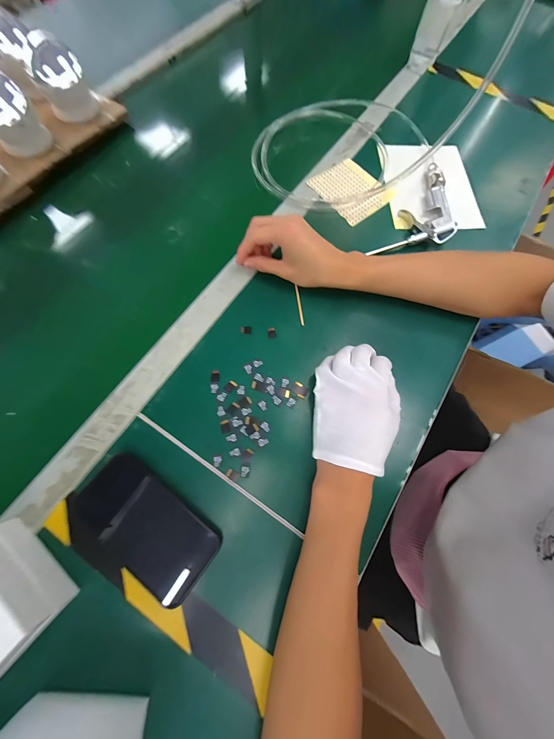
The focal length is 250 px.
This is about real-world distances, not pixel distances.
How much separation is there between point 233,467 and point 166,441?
8.3cm

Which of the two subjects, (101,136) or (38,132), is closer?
(38,132)

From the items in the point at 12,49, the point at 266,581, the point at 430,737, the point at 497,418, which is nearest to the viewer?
the point at 266,581

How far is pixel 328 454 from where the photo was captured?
0.255 m

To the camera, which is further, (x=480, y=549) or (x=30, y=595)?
(x=480, y=549)

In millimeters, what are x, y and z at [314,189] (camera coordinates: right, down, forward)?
(61, -297, 413)

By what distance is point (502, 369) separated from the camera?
28.29 inches

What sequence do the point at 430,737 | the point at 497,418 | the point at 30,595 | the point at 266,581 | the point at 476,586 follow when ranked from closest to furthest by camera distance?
1. the point at 30,595
2. the point at 476,586
3. the point at 266,581
4. the point at 430,737
5. the point at 497,418

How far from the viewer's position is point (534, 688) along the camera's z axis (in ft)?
0.585

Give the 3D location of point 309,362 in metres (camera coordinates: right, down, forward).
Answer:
(0.042, -0.009, 0.323)

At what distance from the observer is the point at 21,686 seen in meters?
0.210

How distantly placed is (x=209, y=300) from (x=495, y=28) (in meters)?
1.247

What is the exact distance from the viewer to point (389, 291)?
33.8cm

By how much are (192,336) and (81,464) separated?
0.620 ft

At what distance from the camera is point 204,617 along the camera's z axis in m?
0.256

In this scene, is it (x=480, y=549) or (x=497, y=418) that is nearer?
(x=480, y=549)

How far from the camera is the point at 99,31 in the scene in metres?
0.842

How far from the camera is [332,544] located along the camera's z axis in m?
0.242

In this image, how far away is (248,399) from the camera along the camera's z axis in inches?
12.03

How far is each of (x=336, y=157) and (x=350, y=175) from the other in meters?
0.046

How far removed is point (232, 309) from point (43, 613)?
1.114ft

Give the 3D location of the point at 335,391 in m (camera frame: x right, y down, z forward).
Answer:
(0.062, 0.024, 0.268)

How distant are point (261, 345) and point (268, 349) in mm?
10
